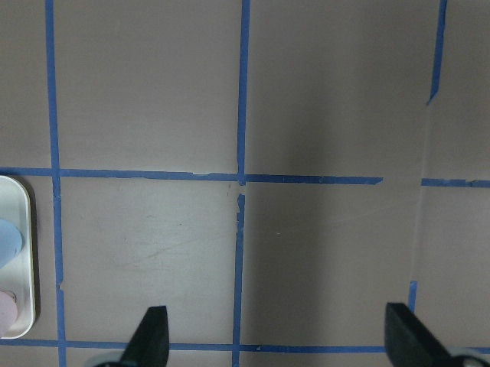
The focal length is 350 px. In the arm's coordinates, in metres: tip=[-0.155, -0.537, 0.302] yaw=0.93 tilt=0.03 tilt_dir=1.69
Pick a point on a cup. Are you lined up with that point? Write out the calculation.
Cup: at (11, 237)
Where the gripper would land: (252, 207)
Gap right in the image: about -0.306 m
Gap up in the image: about -0.028 m
Image right, in the arm's axes = (cos(yaw), sin(yaw)) = (cos(0.93), sin(0.93)) = (0.598, 0.802)
Image up, in the arm's axes = (-sin(yaw), cos(yaw)) = (-0.802, 0.598)
Move = gap right * image right + gap up * image up = -0.306 * (0.598, 0.802) + (-0.028) * (-0.802, 0.598) = (-0.161, -0.262) m
Target = tip + move = (-0.155, -0.537) + (-0.161, -0.262) = (-0.316, -0.799) m
Distance to move = sqrt((-0.161)^2 + (-0.262)^2) = 0.308 m
Lined up (within 0.02 m)? 0.308 >= 0.02, so no
